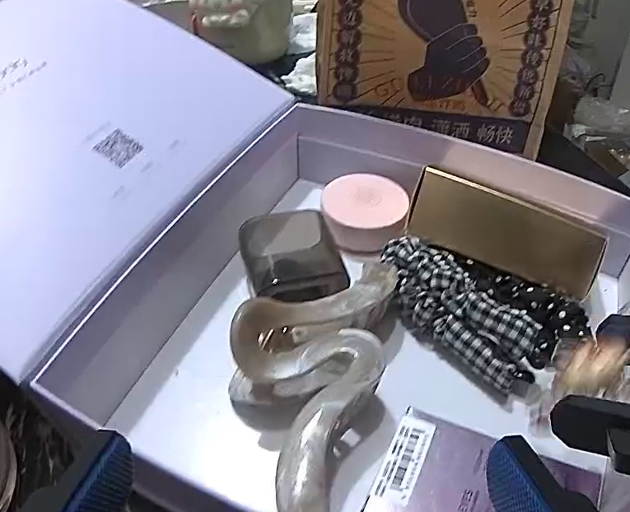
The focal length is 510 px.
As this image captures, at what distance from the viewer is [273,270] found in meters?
0.22

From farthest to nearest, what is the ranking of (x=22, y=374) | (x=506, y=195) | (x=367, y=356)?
(x=506, y=195)
(x=367, y=356)
(x=22, y=374)

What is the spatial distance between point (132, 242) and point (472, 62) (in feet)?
0.73

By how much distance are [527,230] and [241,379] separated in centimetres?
15.2

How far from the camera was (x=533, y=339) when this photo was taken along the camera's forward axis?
20.2 cm

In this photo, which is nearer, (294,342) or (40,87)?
(294,342)

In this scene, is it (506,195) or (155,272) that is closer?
(155,272)

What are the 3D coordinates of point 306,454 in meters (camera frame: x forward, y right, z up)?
(0.162, -0.003, -0.067)

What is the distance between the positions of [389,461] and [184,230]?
5.30 inches

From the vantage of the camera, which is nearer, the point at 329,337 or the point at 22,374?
the point at 22,374

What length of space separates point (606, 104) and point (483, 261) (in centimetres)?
155.6

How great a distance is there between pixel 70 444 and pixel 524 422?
20.0 cm

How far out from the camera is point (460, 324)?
0.719ft

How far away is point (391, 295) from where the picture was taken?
0.23m

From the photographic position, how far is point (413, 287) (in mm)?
235

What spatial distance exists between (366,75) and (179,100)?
114 millimetres

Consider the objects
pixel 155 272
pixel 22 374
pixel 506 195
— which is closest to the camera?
pixel 22 374

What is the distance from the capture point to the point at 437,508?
0.16 m

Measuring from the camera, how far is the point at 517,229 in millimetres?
234

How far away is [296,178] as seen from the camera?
326 mm

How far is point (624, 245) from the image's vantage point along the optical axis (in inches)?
10.02

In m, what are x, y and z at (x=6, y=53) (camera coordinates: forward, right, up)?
(0.231, -0.172, 0.118)

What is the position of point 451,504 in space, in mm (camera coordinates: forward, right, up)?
(163, 50, -89)
